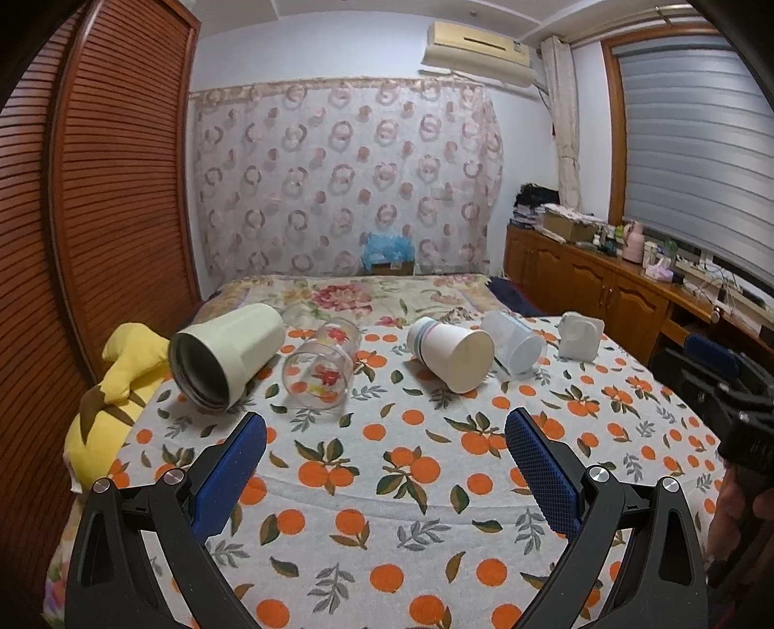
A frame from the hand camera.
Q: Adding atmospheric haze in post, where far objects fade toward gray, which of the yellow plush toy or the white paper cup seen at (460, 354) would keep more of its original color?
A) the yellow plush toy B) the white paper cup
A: B) the white paper cup
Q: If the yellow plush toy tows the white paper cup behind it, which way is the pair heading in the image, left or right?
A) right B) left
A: B) left
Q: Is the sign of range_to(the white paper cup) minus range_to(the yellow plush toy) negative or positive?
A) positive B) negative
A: B) negative
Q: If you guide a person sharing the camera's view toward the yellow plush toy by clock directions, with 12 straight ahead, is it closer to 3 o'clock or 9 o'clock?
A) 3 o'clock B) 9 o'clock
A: B) 9 o'clock
